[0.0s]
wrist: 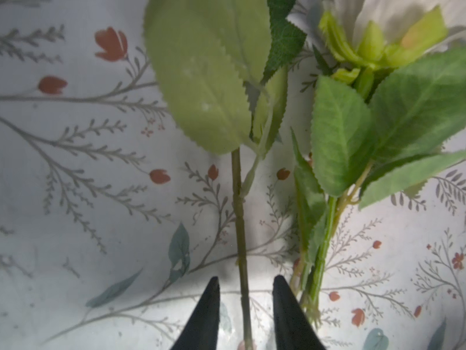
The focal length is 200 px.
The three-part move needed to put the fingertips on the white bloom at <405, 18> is six centimetres right, ten centimetres up and three centimetres forward.
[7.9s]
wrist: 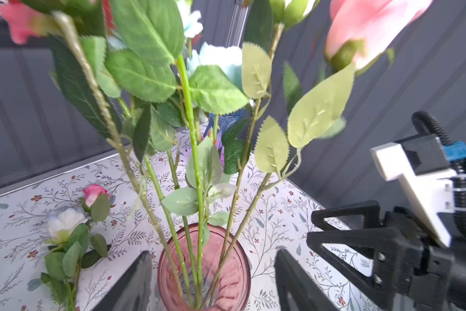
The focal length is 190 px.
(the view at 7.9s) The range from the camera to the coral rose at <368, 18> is ten centimetres.
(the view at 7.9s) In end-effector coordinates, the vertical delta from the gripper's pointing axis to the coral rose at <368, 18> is ten centimetres up.
